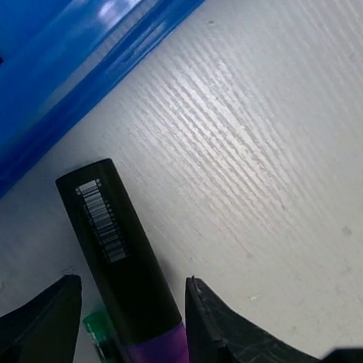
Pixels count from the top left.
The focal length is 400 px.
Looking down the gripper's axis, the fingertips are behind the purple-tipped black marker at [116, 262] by 1.2 centimeters.
